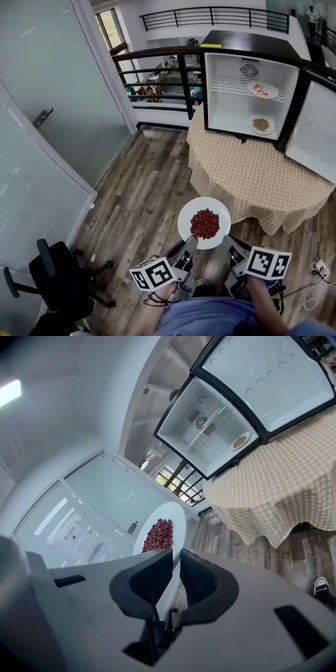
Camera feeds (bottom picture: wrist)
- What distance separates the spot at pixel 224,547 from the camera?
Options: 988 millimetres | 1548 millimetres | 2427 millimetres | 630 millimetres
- 988 millimetres
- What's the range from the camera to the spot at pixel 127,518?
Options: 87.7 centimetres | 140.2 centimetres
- 140.2 centimetres
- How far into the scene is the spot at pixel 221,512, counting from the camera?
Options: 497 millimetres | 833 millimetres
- 497 millimetres
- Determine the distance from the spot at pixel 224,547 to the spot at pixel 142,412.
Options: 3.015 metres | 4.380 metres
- 4.380 metres
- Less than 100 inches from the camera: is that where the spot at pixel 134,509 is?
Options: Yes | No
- Yes
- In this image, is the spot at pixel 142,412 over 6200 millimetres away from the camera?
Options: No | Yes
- No
